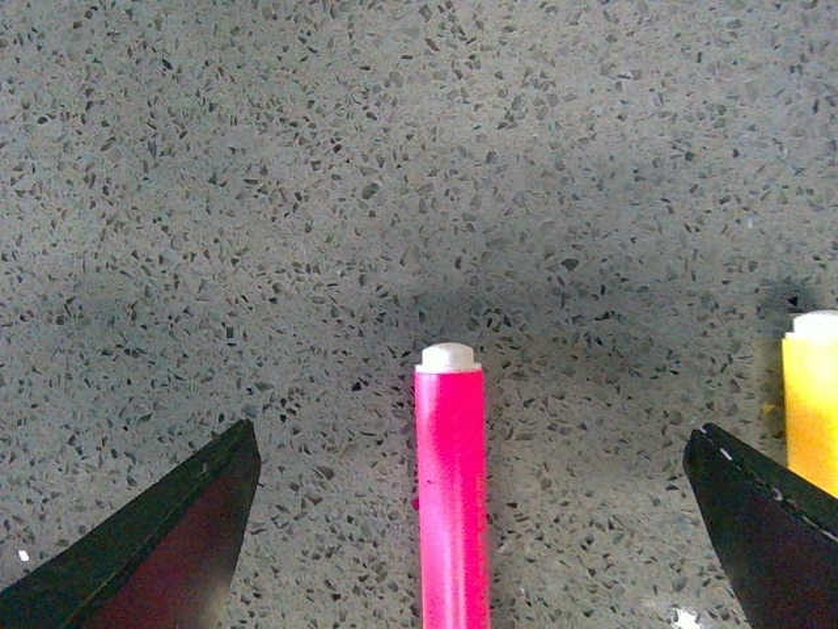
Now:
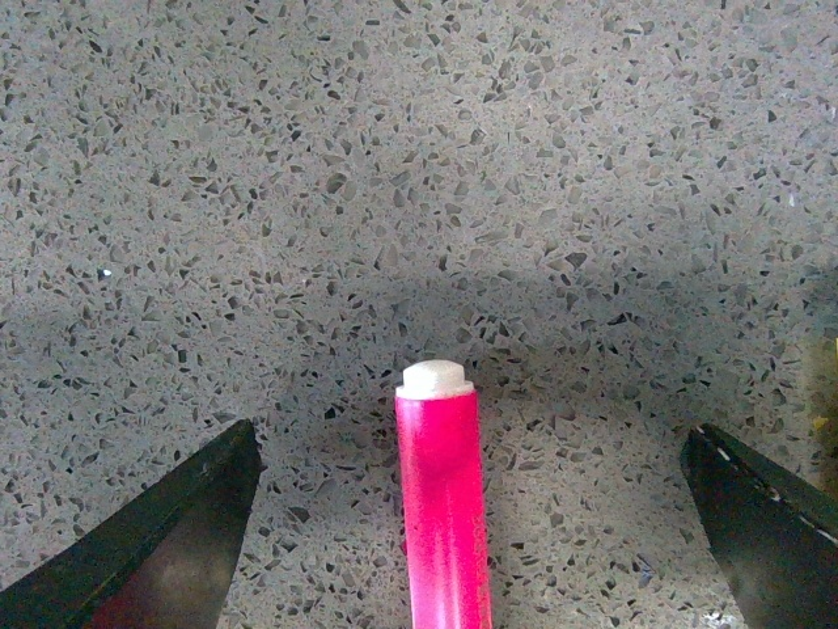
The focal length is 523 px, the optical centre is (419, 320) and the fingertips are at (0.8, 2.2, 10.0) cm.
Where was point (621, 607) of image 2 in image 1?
[597, 559]
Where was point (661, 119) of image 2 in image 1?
[645, 151]
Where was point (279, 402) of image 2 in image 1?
[312, 375]
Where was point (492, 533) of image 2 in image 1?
[491, 494]
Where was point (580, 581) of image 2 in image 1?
[564, 536]
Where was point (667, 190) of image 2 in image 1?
[648, 210]
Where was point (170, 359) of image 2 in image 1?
[219, 335]
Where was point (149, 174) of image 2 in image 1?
[209, 175]
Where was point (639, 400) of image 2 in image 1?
[619, 385]
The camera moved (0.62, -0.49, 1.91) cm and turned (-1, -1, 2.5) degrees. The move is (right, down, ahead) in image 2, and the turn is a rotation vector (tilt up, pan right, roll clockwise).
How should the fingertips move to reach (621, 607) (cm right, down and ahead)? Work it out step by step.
In image 1: (597, 559)
Lens distortion: small
With the camera's turn undone = (597, 559) rotated by (1, 1, -2.5) degrees = (616, 541)
Disparity in y = 541 - 607 = -66 px
Pixels from centre = 541 - 320 = 221 px
Depth = (focal length × move down - pixels from centre × move ahead) / disparity = (523 × (-0.49) - 221 × 1.91) / (-66) = (-256.27 - 422.11) / (-66) = -678.38 / (-66) = 10.3 cm
Right of the camera = (x - centre x) × depth / focal length = (621 - 419) × 10.3 / 523 = 4.0 cm
Down from the camera = (y - centre y) × depth / focal length = (607 - 320) × 10.3 / 523 = 5.7 cm
From the fingertips = (right, down, depth) - fingertips = (4.0, 5.7, 10.3) - (0.8, 2.2, 10.0) = (3.2, 3.5, 0.3) cm
Between the fingers? no
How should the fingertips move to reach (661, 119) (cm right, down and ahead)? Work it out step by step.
In image 1: (645, 151)
Lens distortion: small, but there's too little parallax to triangulate reliably
Estimated depth ≈ 10.4 cm
Right of the camera = (x - centre x) × depth / focal length = (661 - 419) × 10.4 / 523 = 4.8 cm
Down from the camera = (y - centre y) × depth / focal length = (119 - 320) × 10.4 / 523 = -4.0 cm
From the fingertips = (right, down, depth) - fingertips = (4.8, -4.0, 10.4) - (0.8, 2.2, 10.0) = (4.0, -6.2, 0.4) cm
Between the fingers? no
